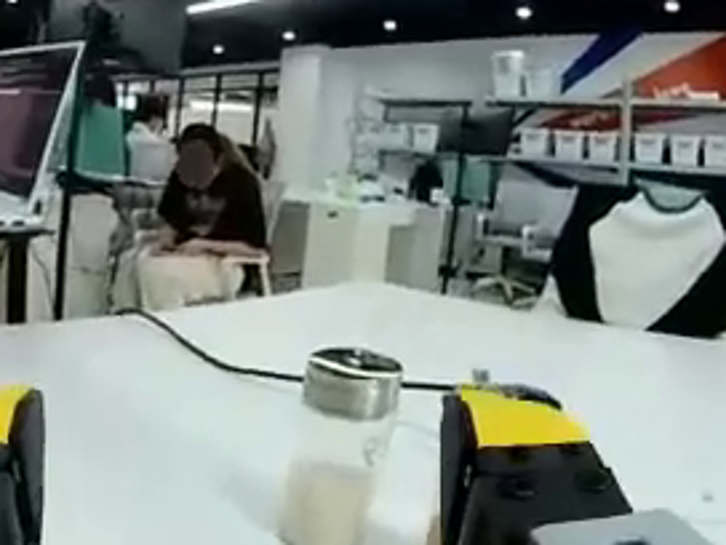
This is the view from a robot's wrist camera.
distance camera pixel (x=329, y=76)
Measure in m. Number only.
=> 5.6
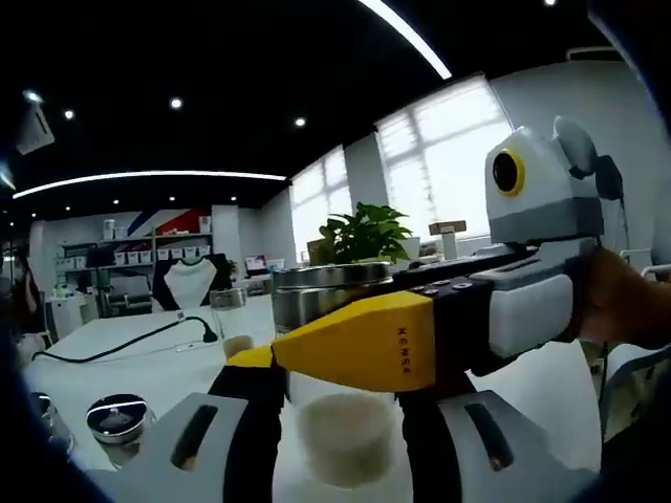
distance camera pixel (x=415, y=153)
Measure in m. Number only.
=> 2.4
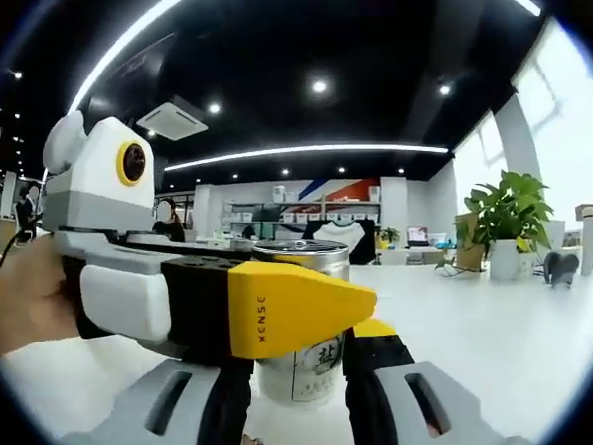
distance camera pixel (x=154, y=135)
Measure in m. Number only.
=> 3.3
